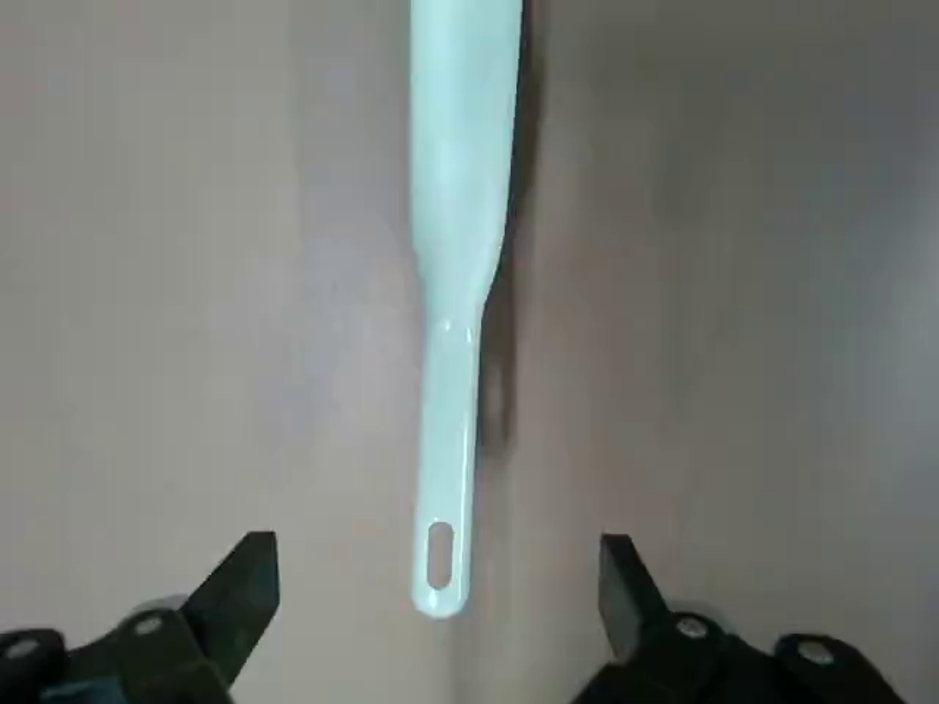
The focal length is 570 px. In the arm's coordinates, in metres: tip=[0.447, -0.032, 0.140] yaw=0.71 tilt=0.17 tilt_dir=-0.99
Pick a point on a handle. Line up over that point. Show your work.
Handle: pixel (451, 355)
Going straight down, the gripper lands at: (459, 428)
Error right in the image ≈ -0.004 m
Error up in the image ≈ 0.030 m
Image right, in the arm's axes = (cos(yaw), sin(yaw)) = (cos(0.71), sin(0.71)) = (0.758, 0.652)
Image up, in the arm's axes = (-sin(yaw), cos(yaw)) = (-0.652, 0.758)
Move = error right × image right + error up × image up = -0.004 × (0.758, 0.652) + 0.030 × (-0.652, 0.758) = (-0.023, 0.020) m
Target = tip + move = (0.447, -0.032) + (-0.023, 0.020) = (0.424, -0.012) m
Length of the move = √((-0.023)² + 0.020²) = 0.030 m
Lined up to begin with (within 0.02 m)? 0.030 ≥ 0.02, so no
